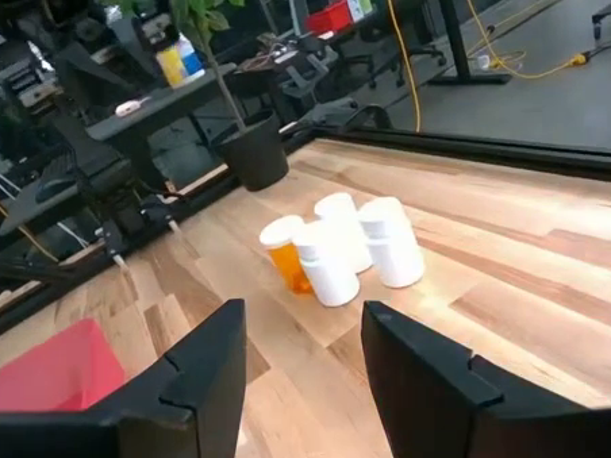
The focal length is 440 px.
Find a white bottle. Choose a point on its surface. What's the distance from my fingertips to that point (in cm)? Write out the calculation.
Where the fingertips would meet: pixel (310, 314), depth ≈ 10.9 cm
White bottle: pixel (329, 272), depth ≈ 37.6 cm
Ahead = object depth - fingertip depth = 37.6 - 10.9 = 26.7 cm
Right of the fingertips ≈ 4.2 cm
Down from the fingertips ≈ 0.9 cm
Total distance = √(ahead² + right² + down²) = √(26.7² + 4.2² + 0.9²) = 27.0 cm
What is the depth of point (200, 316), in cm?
48.7
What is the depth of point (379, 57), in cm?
388.9
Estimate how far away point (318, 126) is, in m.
0.83
